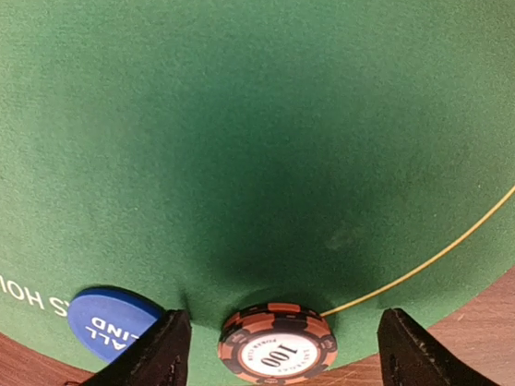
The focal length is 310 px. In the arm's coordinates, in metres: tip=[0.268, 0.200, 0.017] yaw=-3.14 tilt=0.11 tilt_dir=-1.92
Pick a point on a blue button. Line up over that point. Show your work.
Blue button: at (107, 317)
Where the gripper would land: (284, 330)
Error right in the picture ≈ -0.064 m
Error up in the picture ≈ 0.000 m
Picture right, in the arm's axes = (cos(yaw), sin(yaw)) = (cos(-3.14), sin(-3.14)) = (-1.000, -0.002)
Picture up, in the arm's axes = (-sin(yaw), cos(yaw)) = (0.002, -1.000)
Move = error right · picture right + error up · picture up = -0.064 · (-1.000, -0.002) + 0.000 · (0.002, -1.000) = (0.064, 0.000) m
New position = tip + move = (0.268, 0.200) + (0.064, 0.000) = (0.332, 0.200) m
Distance to move = √(0.064² + 0.000²) = 0.064 m
Lined up to begin with (within 0.02 m)? 0.064 ≥ 0.02, so no
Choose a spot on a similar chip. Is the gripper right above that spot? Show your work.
Similar chip: at (273, 343)
Where the gripper would land: (284, 330)
Error right in the picture ≈ -0.004 m
Error up in the picture ≈ -0.003 m
Picture right, in the arm's axes = (cos(yaw), sin(yaw)) = (cos(-3.14), sin(-3.14)) = (-1.000, -0.002)
Picture up, in the arm's axes = (-sin(yaw), cos(yaw)) = (0.002, -1.000)
Move = error right · picture right + error up · picture up = -0.004 · (-1.000, -0.002) + (-0.003) · (0.002, -1.000) = (0.004, 0.003) m
New position = tip + move = (0.268, 0.200) + (0.004, 0.003) = (0.272, 0.203) m
Distance to move = √(0.004² + 0.003²) = 0.005 m
Lined up (within 0.02 m)? 0.005 < 0.02, so yes
